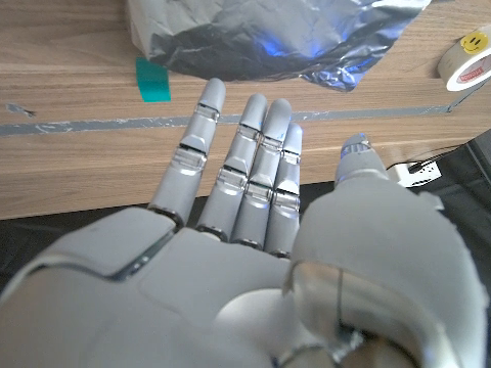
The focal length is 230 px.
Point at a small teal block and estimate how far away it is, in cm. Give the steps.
Location: (150, 73)
Endpoints: (137, 81), (166, 77)
Span in pixels = sqrt((166 - 137)^2 + (81 - 77)^2) = 29 px
Real span: about 2.6 cm
Distance = focal length * real span / span in pixels = 230 * 2.6 / 29 = 20.6 cm
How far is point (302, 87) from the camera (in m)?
0.284
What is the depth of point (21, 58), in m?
0.190
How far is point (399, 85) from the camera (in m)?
0.318
